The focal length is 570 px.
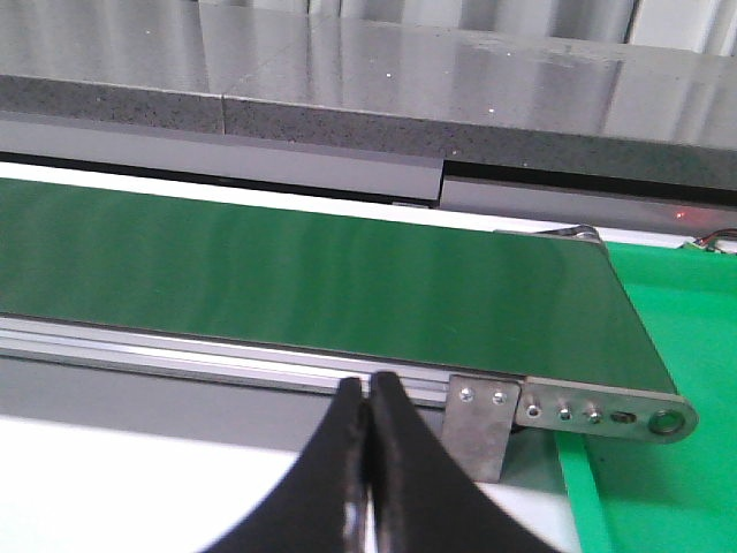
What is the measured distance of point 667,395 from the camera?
265 millimetres

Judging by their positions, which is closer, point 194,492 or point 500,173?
point 194,492

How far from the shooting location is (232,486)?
11.50 inches

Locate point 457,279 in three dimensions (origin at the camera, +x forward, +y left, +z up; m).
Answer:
(0.342, -0.056, -0.010)

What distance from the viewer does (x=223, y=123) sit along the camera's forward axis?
1.824 ft

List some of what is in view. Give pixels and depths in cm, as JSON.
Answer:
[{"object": "green tray", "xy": [679, 347], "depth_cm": 41.3}]

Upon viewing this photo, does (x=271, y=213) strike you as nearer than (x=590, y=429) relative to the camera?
No

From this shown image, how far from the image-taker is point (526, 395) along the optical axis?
270mm

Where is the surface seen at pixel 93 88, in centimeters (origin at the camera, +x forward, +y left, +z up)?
(55.0, 26.0, 16.8)

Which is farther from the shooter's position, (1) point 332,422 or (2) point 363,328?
(2) point 363,328

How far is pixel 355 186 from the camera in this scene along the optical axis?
590 mm

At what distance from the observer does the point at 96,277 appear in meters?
0.317

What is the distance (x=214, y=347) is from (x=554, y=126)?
404 mm

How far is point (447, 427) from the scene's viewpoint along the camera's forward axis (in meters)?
0.287

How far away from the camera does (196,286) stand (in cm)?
31.6

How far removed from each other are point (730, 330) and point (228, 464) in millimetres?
379

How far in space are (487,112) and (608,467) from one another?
366 millimetres

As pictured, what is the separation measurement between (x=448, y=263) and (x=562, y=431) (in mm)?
123
